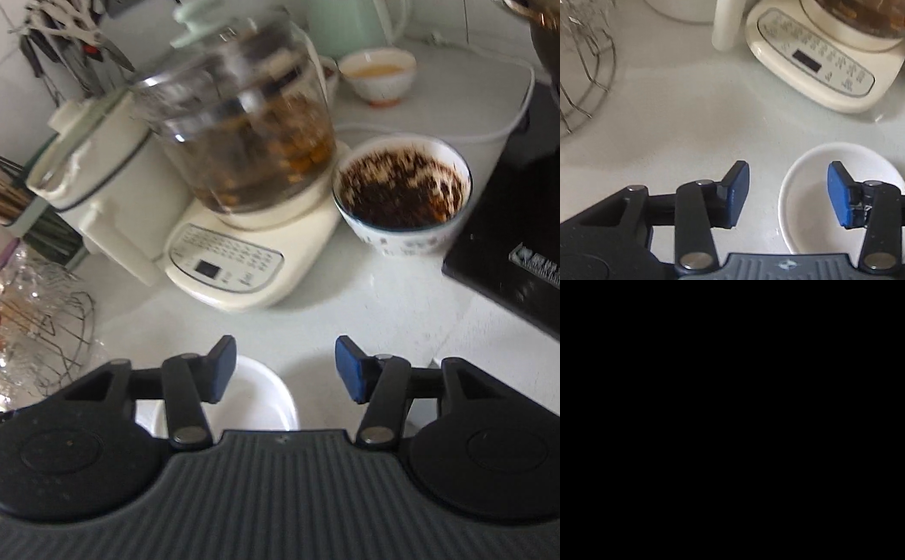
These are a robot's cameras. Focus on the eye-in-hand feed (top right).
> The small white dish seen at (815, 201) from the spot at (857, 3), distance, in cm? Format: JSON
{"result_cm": 20.2}
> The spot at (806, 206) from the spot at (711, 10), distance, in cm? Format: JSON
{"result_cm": 23.0}
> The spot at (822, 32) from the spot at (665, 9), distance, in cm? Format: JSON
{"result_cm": 18.5}
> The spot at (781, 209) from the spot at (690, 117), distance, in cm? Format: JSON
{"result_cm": 13.0}
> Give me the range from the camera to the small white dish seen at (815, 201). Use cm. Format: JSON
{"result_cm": 28.1}
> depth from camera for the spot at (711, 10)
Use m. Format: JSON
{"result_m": 0.326}
